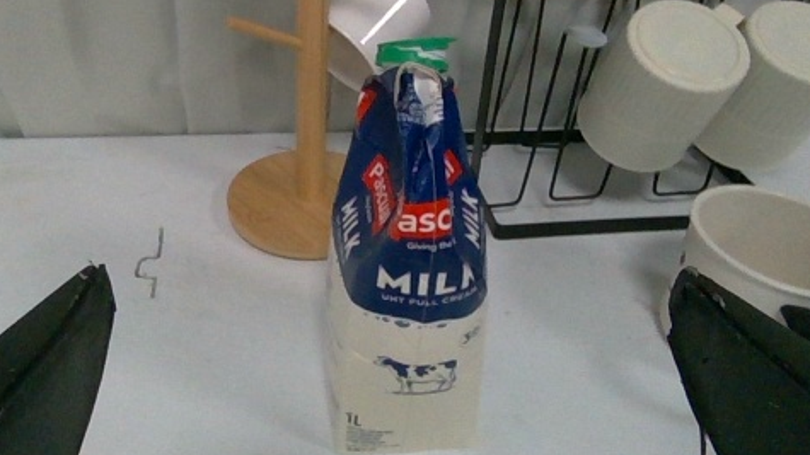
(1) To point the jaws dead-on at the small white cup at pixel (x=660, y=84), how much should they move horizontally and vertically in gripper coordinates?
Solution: right by 19.7 cm and down by 11.1 cm
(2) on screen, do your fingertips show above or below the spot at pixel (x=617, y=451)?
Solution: above
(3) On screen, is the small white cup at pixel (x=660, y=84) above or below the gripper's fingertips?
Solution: above
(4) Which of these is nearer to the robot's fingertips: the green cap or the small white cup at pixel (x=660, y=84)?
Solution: green cap
